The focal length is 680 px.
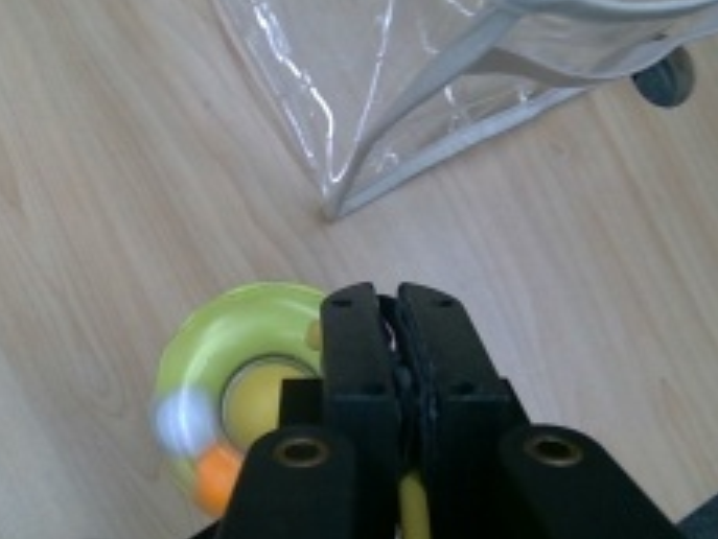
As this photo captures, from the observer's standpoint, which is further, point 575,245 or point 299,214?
point 575,245

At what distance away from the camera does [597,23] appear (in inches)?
8.20

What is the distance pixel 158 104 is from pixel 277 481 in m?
0.336

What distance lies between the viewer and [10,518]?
32.2 cm

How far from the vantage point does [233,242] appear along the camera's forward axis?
369 millimetres

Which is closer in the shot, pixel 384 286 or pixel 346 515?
pixel 346 515

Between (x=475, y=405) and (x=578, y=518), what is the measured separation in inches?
0.82

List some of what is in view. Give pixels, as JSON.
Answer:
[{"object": "ring toy", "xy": [246, 321]}]

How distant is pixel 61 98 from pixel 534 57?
0.817 ft

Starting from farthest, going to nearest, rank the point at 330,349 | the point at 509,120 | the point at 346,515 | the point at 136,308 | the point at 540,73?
1. the point at 509,120
2. the point at 136,308
3. the point at 540,73
4. the point at 330,349
5. the point at 346,515

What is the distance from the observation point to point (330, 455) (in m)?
0.072

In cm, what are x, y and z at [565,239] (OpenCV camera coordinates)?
(12.6, -1.8, 42.3)

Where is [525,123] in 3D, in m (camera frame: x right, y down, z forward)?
(0.101, -0.089, 0.426)

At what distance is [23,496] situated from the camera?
324 mm

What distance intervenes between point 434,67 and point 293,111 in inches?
6.83

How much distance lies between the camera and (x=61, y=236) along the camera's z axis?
13.60 inches

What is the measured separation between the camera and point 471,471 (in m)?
0.081

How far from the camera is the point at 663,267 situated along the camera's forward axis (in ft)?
1.439
